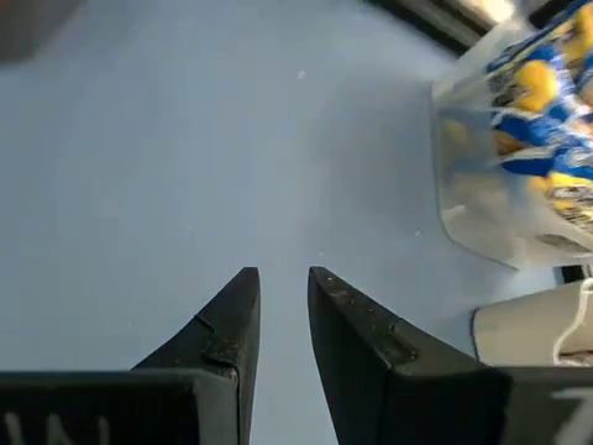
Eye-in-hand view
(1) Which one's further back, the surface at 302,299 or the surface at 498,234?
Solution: surface at 498,234
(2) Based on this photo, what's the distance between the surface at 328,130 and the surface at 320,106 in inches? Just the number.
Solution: 0.8
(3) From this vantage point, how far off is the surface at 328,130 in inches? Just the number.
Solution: 11.9
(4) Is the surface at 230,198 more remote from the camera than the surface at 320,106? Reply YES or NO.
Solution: NO
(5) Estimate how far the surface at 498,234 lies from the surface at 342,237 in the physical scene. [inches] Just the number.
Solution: 5.1
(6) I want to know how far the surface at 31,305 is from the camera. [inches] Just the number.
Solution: 6.3
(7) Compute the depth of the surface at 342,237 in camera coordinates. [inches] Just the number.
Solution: 10.9
